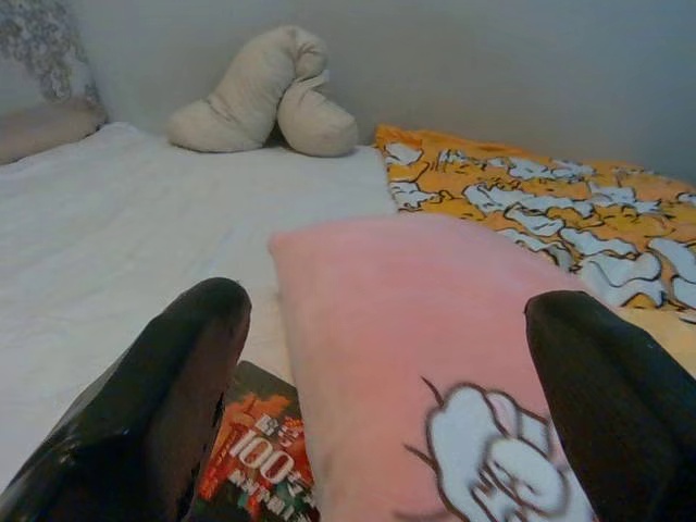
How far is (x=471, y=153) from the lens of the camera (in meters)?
1.154

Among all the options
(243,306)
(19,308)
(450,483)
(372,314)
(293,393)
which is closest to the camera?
(243,306)

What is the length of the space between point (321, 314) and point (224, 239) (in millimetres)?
390

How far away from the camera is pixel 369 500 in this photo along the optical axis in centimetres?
18.6

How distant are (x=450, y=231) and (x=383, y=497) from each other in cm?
22.7

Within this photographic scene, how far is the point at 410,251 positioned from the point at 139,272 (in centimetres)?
37.5

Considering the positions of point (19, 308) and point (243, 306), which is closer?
point (243, 306)

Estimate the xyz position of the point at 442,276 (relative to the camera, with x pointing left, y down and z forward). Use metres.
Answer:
(-0.058, 0.010, 0.288)

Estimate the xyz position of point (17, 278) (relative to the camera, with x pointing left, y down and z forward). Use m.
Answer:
(0.380, 0.020, 0.505)

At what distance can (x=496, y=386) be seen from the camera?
0.715ft

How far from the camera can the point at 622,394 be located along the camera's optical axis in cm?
6.9

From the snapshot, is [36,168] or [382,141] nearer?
[36,168]

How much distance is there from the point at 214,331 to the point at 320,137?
1.022 metres

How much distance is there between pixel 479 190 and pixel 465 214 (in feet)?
0.494

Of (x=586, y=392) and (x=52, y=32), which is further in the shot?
(x=52, y=32)

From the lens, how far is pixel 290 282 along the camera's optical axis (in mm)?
370

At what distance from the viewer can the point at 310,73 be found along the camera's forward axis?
1079 millimetres

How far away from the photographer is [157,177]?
2.800 ft

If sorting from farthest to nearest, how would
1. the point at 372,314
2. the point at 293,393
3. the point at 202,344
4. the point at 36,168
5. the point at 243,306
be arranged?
1. the point at 36,168
2. the point at 293,393
3. the point at 372,314
4. the point at 243,306
5. the point at 202,344

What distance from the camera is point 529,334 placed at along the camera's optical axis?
10.5 cm

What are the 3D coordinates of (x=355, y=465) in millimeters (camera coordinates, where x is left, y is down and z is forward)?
(-1, 93, 202)

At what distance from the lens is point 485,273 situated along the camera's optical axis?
29.3cm

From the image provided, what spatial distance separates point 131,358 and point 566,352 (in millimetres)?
77
